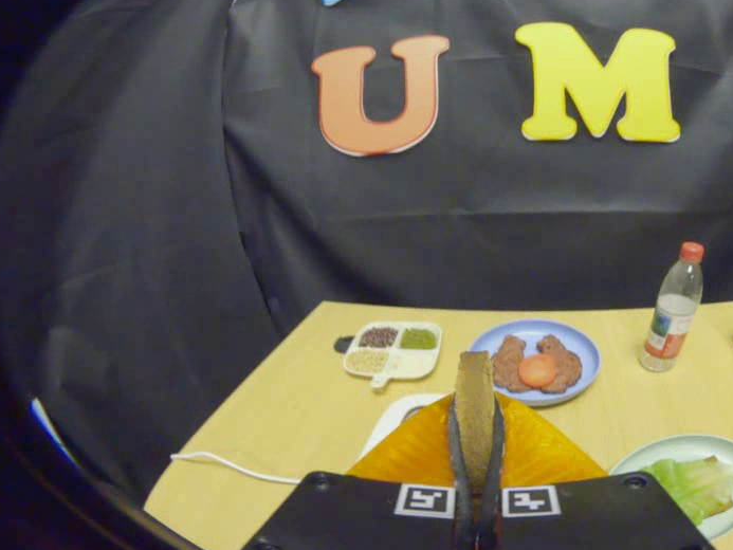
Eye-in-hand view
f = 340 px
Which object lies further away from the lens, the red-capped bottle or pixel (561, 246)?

pixel (561, 246)

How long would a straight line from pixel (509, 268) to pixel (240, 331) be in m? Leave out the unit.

0.722

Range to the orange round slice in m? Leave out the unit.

0.434

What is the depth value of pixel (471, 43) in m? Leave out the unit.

0.541

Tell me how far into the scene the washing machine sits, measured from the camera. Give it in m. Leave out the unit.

Not in view.

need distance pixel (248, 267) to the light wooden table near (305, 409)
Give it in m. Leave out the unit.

0.520

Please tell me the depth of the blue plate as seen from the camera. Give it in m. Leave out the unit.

0.465

